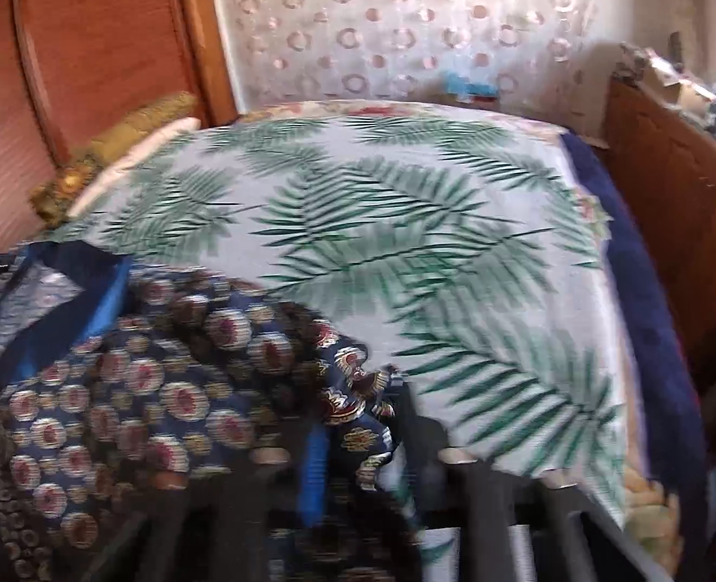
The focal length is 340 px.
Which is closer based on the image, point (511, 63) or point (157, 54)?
point (157, 54)

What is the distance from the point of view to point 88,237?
25.3 centimetres

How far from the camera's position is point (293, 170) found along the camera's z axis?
0.257 meters

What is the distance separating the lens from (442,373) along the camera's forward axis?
12.6 cm

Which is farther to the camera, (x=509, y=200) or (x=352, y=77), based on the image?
(x=352, y=77)

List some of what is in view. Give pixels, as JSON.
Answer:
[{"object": "navy medallion-print garment", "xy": [158, 371]}]

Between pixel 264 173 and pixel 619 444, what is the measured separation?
0.292m

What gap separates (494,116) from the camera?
1121mm

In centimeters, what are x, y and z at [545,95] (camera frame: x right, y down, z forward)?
(104.2, -111.5, 145.2)

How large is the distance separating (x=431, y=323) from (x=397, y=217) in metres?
0.077

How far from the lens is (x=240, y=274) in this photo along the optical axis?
0.175 meters

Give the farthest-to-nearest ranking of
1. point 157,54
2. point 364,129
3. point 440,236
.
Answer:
point 157,54, point 364,129, point 440,236

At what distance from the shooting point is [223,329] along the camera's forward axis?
123mm

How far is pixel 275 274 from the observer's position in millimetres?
172

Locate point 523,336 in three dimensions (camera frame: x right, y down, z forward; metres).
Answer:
(0.071, 0.019, 0.132)

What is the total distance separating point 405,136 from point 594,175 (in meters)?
0.847

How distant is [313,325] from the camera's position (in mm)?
120

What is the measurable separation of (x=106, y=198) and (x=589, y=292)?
18.28 inches
